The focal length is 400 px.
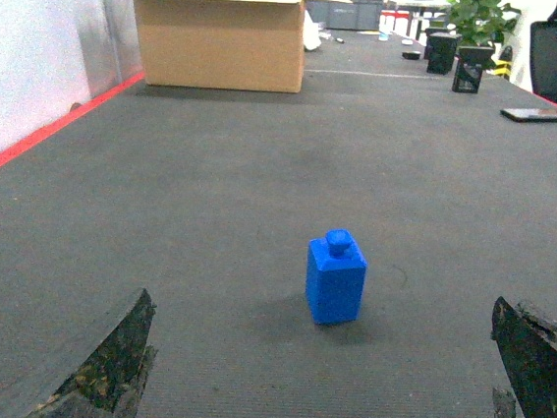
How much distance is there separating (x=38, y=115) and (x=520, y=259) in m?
0.927

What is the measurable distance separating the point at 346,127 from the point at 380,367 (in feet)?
2.176

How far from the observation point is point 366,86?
1.293 meters

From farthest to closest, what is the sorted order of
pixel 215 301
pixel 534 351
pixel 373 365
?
pixel 215 301 > pixel 373 365 > pixel 534 351

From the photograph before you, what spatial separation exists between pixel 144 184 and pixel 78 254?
0.630 ft

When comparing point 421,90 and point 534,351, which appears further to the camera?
point 421,90

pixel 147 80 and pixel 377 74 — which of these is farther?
pixel 377 74

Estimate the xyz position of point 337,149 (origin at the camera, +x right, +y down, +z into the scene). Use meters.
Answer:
(0.118, -0.120, 0.796)

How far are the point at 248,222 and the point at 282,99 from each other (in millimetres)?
643

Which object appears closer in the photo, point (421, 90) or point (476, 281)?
point (476, 281)

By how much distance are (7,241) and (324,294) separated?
1.315 ft

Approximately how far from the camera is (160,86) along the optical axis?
1.183 meters

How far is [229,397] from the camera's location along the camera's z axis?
319 mm

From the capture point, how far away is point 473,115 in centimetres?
104.1

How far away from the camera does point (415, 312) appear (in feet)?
1.312

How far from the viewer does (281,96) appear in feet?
3.683

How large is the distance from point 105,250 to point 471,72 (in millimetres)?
1196

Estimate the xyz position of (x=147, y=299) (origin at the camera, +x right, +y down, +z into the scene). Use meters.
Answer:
(-0.032, 0.023, 0.099)

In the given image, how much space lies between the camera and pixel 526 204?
2.014 ft

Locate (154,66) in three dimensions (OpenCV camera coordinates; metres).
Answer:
(-0.350, -0.404, 1.147)

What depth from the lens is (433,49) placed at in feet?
4.905

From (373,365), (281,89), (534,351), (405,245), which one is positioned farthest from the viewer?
(281,89)

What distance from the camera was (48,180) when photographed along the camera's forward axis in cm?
64.5
